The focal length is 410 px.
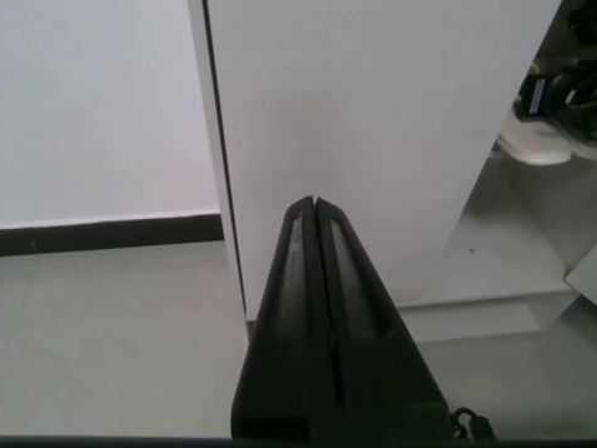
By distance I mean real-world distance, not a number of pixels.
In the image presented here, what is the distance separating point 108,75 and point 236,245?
22.7 centimetres

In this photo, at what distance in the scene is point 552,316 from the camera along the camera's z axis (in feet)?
1.601

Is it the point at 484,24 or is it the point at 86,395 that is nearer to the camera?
the point at 484,24

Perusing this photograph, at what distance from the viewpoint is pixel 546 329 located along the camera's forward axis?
20.07 inches

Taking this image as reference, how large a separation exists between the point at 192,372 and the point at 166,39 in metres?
0.348

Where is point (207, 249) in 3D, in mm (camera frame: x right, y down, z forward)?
(-124, 34, 541)

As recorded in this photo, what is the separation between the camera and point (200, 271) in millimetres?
524

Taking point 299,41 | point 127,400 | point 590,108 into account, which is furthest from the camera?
point 127,400

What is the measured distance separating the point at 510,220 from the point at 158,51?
418mm

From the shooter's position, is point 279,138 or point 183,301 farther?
point 183,301

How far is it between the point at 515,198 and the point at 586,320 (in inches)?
7.50

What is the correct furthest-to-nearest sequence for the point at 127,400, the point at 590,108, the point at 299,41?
the point at 127,400, the point at 590,108, the point at 299,41

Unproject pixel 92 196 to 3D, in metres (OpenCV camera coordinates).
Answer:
(-0.248, -0.034, 0.476)

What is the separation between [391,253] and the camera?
332mm

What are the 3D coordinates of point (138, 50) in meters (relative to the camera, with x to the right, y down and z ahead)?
(-0.150, -0.163, 0.373)

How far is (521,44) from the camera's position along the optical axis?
0.213 metres

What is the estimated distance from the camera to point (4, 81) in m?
0.376

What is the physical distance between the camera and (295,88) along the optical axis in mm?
214

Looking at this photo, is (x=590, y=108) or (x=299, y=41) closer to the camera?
(x=299, y=41)

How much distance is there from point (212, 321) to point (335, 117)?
0.336m

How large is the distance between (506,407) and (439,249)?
9.56 inches

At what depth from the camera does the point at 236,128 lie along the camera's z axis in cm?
22.6

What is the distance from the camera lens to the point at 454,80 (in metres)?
0.224
